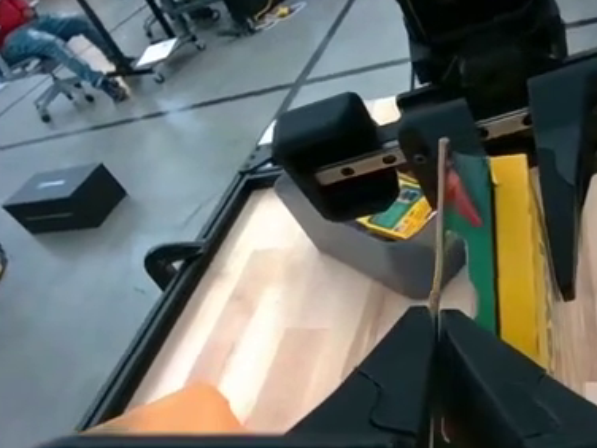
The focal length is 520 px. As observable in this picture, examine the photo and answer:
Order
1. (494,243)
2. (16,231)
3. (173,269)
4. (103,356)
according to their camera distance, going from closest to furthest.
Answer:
(494,243)
(173,269)
(103,356)
(16,231)

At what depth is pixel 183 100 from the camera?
11.995ft

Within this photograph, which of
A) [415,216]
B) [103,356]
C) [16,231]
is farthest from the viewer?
[16,231]

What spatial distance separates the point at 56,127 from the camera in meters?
4.290

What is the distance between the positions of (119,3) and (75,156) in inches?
85.80

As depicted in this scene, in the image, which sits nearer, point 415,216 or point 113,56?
point 415,216

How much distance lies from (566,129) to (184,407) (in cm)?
33.4

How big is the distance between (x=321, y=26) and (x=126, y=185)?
5.844ft

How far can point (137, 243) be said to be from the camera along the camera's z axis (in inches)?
97.81

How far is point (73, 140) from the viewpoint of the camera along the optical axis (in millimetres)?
3922

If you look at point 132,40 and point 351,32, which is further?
point 132,40

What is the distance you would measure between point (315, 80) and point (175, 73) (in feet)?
5.077

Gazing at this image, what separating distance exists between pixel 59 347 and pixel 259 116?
1539mm

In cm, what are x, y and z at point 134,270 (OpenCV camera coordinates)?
(-68.1, 20.0, 232.1)

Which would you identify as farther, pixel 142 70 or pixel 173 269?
pixel 142 70

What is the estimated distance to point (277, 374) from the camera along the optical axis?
0.457m

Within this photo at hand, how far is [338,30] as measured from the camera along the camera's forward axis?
353.2 cm

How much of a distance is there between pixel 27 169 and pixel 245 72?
5.261ft

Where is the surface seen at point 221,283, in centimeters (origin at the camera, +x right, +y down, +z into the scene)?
(-8.2, 6.6, 58.7)

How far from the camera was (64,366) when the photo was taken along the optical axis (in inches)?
80.10

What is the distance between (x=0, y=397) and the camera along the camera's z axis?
205.3 cm

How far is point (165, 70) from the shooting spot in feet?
14.230

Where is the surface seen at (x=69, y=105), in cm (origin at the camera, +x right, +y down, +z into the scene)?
(-184.1, -96.6, 459.7)
